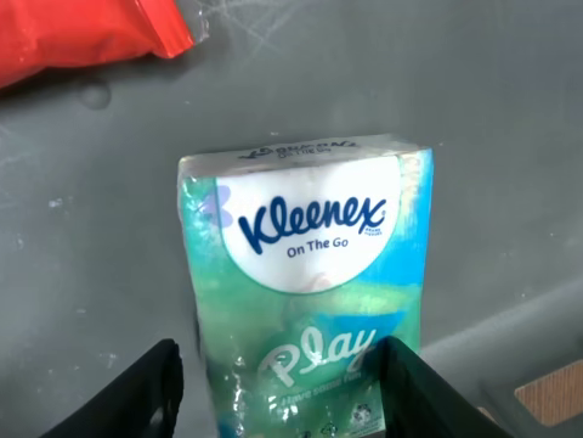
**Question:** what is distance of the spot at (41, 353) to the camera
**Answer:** 3.8 inches

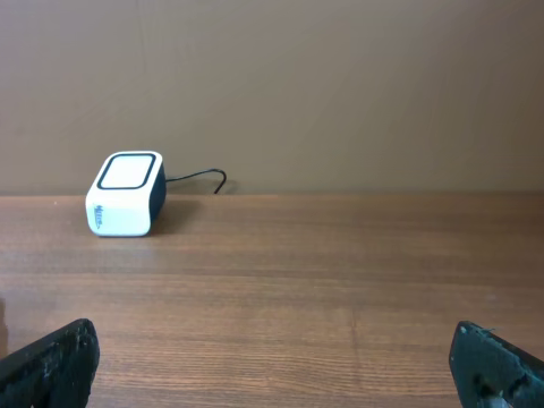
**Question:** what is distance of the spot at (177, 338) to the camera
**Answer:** 13.4 inches

